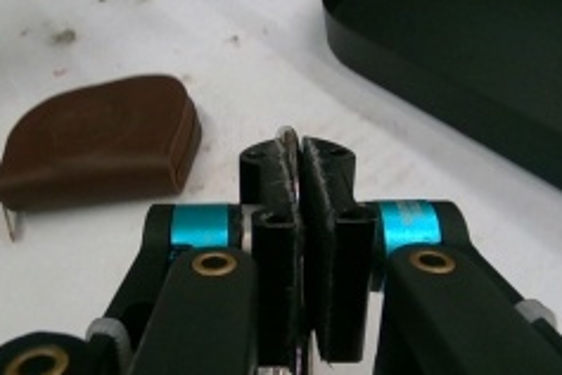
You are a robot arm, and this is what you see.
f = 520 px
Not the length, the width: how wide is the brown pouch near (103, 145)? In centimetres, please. around 10.7 centimetres
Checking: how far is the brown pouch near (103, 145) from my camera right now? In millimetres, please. around 270 millimetres
